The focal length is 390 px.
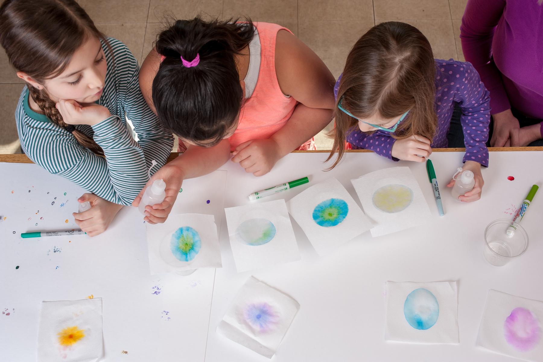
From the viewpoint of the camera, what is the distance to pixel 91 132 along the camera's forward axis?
1.01 meters

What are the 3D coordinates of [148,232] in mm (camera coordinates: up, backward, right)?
(-117, -883, -277)

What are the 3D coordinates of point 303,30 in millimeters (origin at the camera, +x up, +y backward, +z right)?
(787, -2045, 166)

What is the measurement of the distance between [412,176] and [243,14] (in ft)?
5.05

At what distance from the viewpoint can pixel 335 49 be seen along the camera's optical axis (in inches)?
78.5

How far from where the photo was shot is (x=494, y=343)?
0.75 meters

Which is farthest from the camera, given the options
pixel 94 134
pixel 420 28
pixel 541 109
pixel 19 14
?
pixel 420 28

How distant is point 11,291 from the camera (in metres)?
0.85

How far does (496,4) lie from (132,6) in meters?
1.84

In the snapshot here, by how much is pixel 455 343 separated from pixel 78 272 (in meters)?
0.80

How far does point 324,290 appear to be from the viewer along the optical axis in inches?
32.1

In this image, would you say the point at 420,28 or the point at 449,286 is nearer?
the point at 449,286

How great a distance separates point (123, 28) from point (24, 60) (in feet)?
5.01

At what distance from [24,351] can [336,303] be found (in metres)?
0.63

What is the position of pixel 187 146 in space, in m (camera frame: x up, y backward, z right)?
(0.09, -1.07, -0.23)

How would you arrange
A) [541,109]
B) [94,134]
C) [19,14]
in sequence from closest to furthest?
[19,14], [94,134], [541,109]

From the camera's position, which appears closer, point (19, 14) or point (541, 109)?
point (19, 14)

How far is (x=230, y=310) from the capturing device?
808 millimetres

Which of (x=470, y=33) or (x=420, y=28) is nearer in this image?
(x=470, y=33)

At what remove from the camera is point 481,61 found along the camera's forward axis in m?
1.21

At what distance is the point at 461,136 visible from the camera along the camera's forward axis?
116 cm

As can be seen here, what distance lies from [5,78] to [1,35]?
157cm

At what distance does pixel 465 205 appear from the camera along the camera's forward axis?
0.89 m
